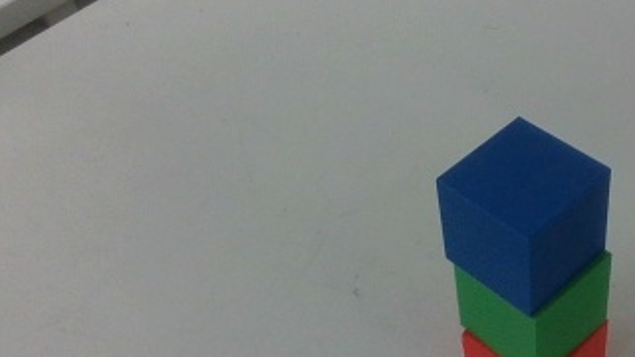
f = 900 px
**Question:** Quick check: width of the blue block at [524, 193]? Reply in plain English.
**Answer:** Roughly 2.8 in.

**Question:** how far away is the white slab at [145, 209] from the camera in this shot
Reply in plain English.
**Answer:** Roughly 22.5 in from the viewpoint.

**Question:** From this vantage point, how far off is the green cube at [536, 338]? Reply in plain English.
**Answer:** Roughly 14.8 in.

